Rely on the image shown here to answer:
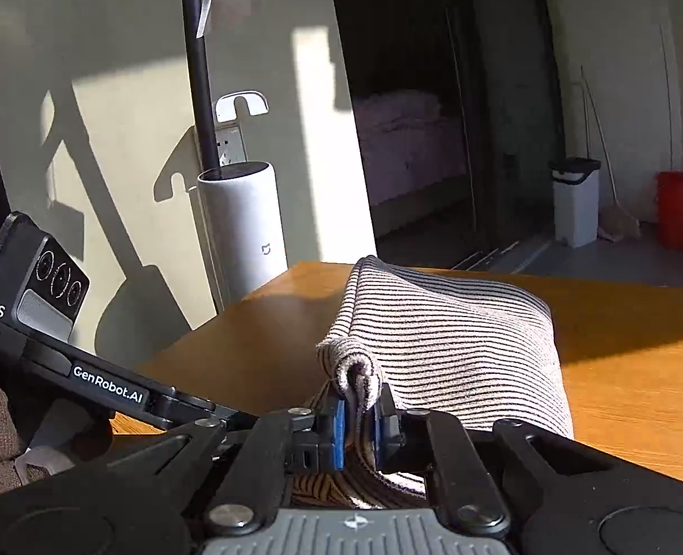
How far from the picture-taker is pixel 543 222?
2.042 meters

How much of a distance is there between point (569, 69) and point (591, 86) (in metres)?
0.164

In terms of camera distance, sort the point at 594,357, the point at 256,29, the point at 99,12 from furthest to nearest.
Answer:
the point at 256,29 → the point at 99,12 → the point at 594,357

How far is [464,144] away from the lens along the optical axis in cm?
226.9

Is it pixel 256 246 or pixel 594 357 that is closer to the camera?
pixel 594 357

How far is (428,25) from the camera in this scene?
72.16 inches

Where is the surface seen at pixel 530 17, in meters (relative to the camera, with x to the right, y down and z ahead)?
(1.006, -1.425, 1.810)

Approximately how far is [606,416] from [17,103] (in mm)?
830

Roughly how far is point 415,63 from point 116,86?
5.462 ft

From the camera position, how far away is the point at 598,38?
169.4cm

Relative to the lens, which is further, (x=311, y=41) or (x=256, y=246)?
(x=311, y=41)

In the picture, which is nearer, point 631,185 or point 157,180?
point 157,180

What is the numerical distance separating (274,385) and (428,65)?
6.608 feet

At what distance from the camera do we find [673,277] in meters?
1.400

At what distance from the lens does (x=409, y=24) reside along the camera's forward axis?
1776 millimetres

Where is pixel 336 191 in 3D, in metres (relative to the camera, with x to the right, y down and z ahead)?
(-0.012, -0.189, 0.917)

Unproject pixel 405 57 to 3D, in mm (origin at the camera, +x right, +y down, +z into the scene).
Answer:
(298, -1064, 1833)

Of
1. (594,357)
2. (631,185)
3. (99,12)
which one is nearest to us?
(594,357)

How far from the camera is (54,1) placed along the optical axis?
0.471m

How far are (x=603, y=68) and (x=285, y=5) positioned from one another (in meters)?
1.883

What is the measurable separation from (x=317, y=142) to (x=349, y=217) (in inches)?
7.32

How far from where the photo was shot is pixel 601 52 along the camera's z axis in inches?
67.45

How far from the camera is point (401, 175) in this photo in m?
1.978
